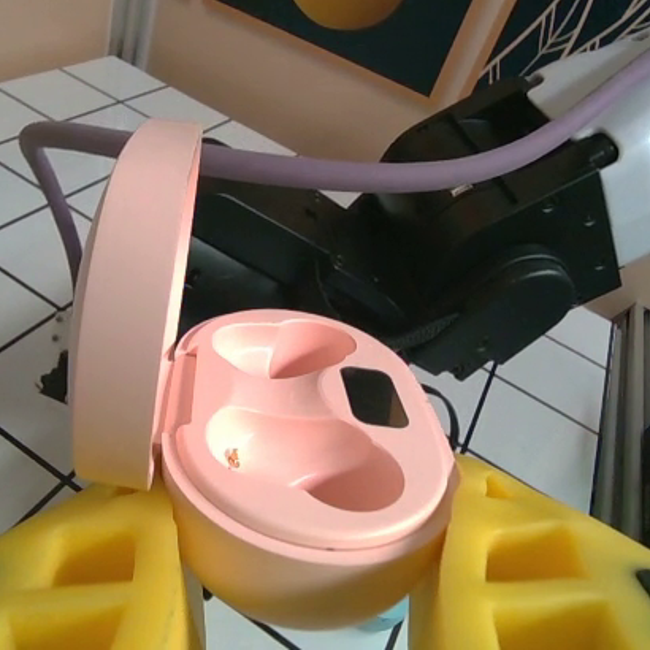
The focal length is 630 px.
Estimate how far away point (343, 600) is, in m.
0.076
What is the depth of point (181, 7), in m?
0.818
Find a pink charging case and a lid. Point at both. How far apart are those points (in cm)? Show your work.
Pink charging case: pixel (294, 435), depth ~ 8.7 cm
Lid: pixel (127, 297), depth ~ 7.8 cm
Difference across the image ~ 2.9 cm
Depth difference = 8.7 - 7.8 = 0.9 cm
Distance = sqrt(difference across the image**2 + depth difference**2) = sqrt(2.9**2 + 0.9**2) = 3.0 cm
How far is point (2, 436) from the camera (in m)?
0.370
